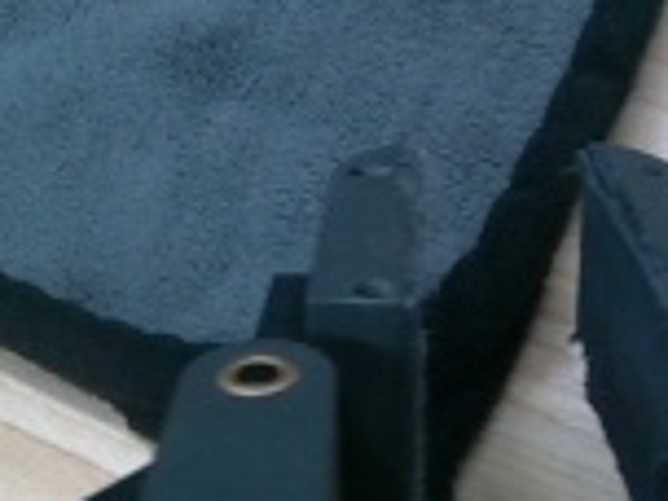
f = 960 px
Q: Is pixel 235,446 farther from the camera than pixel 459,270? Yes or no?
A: no
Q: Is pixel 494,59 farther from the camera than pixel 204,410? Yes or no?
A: yes
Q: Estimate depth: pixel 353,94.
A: ~152 mm
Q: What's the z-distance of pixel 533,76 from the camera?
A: ~137 mm
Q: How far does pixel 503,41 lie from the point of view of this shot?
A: ~145 mm
